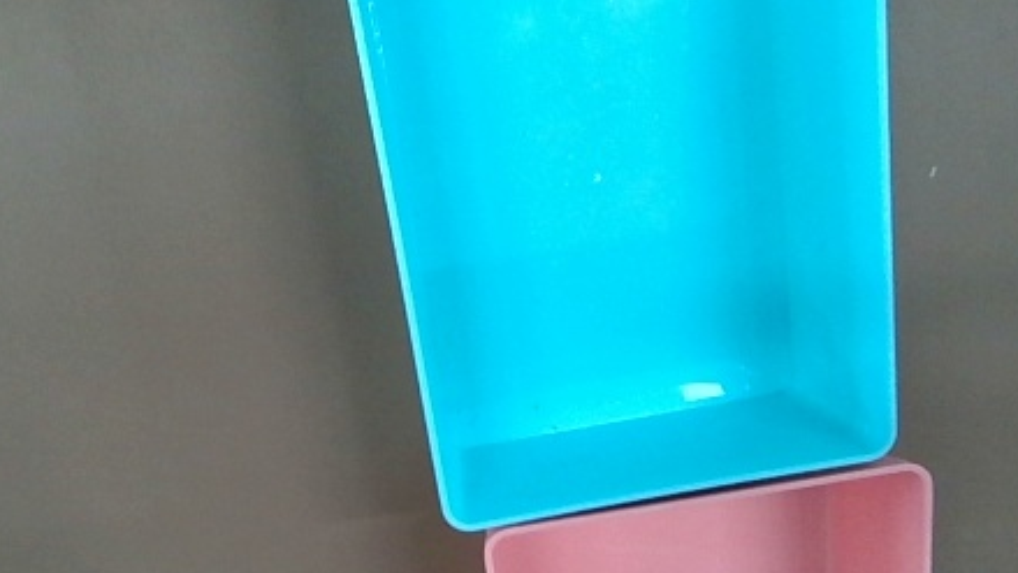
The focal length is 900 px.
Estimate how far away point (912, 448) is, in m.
0.569
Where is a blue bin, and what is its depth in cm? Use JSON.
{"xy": [622, 47], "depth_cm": 50.5}
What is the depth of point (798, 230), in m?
0.515
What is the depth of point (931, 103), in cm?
51.2
